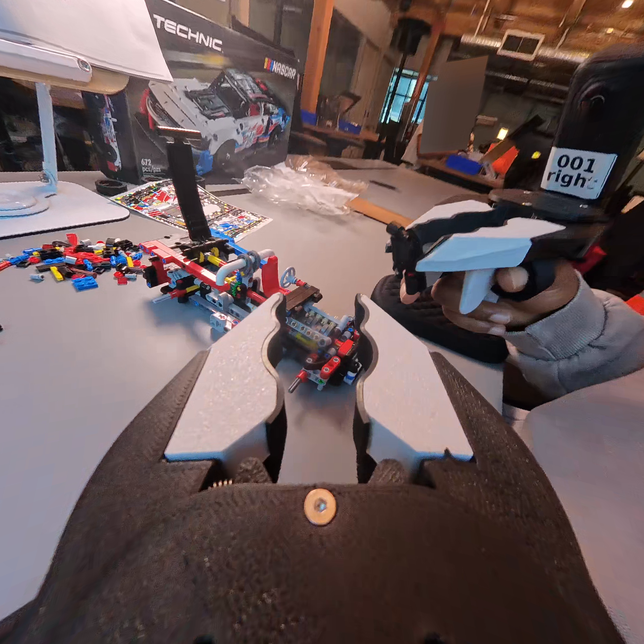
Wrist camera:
range to the spot at [367, 381] (mm)	82
d(the spot at [518, 34], the desk near [87, 366]) (mm)	7876
deeper of the spot at [22, 139] and the desk near [87, 366]	spot at [22, 139]
the spot at [266, 85] depth (from camera) (mm)	591
front-most of the spot at [29, 491], the spot at [27, 336]	spot at [29, 491]
farther target (the spot at [77, 97], the spot at [518, 34])	spot at [518, 34]
